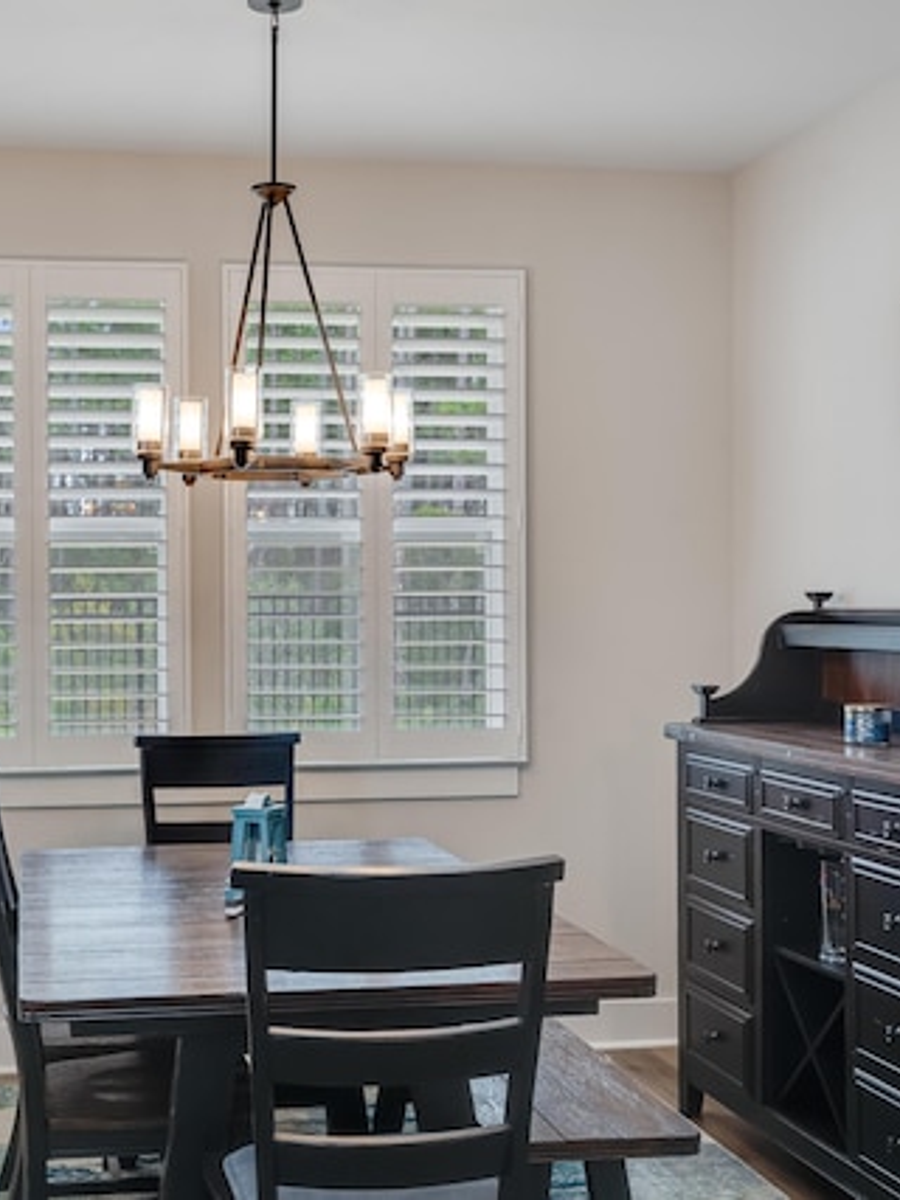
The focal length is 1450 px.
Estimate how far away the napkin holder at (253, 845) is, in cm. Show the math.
Endpoints: (250, 794), (239, 915)
Actual size ≈ 25.5 cm
Apparent size = √((250 − 239)² + (915 − 794)²) = 121 px
Distance = focal length × actual size ÷ apparent size = 1450 × 25.5 ÷ 121 = 305.6 cm
